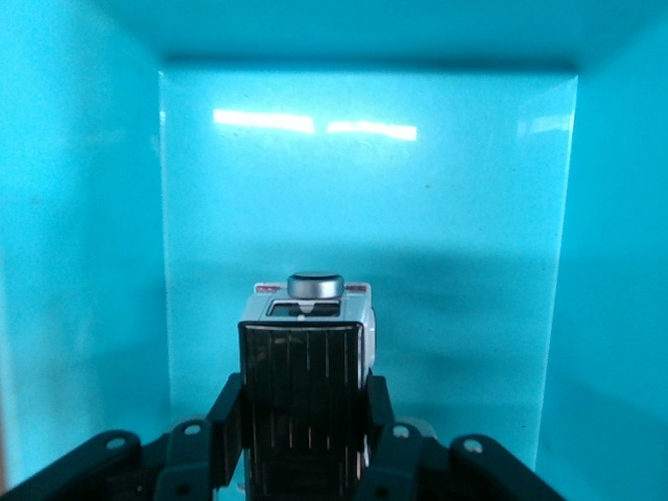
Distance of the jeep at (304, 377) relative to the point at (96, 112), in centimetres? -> Roughly 14.4 centimetres
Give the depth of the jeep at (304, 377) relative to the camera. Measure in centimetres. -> Roughly 14.0 centimetres
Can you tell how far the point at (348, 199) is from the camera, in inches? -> Roughly 8.7 inches
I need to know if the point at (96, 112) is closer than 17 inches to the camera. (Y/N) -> Y
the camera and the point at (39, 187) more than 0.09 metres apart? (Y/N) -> Y
